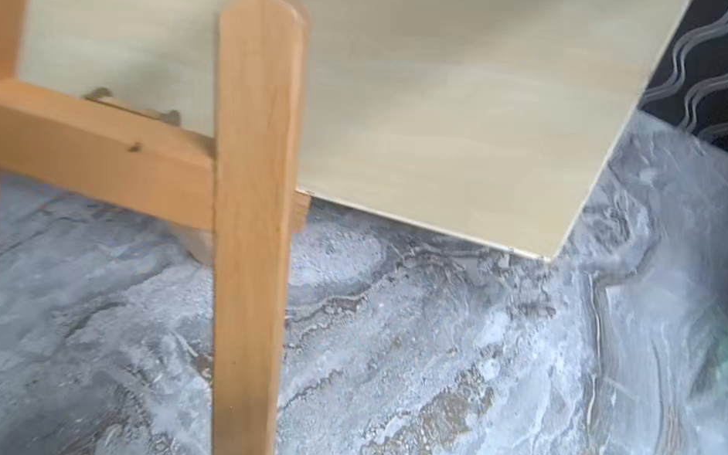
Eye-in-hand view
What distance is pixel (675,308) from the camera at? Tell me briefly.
44.5 cm from the camera.

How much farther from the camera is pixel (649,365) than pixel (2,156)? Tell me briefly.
Approximately 28.1 cm.

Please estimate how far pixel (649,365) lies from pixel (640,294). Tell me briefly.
It's about 6.0 cm.

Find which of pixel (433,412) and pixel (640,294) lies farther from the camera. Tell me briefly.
Pixel (640,294), it's more distant.

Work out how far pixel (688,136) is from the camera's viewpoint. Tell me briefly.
Its depth is about 60.1 cm.

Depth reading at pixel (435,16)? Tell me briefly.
Maybe 28.5 cm.

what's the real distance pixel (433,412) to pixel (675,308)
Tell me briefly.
It comes to 23.6 cm.

